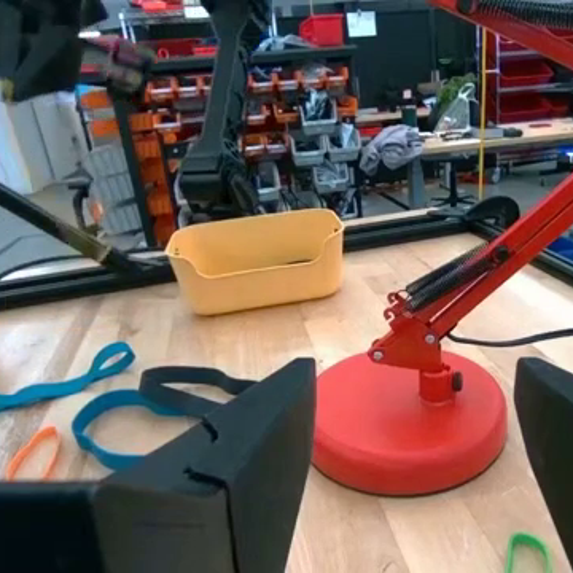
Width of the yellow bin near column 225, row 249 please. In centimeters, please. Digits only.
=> 18.4
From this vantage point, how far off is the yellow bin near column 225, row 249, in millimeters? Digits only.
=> 680
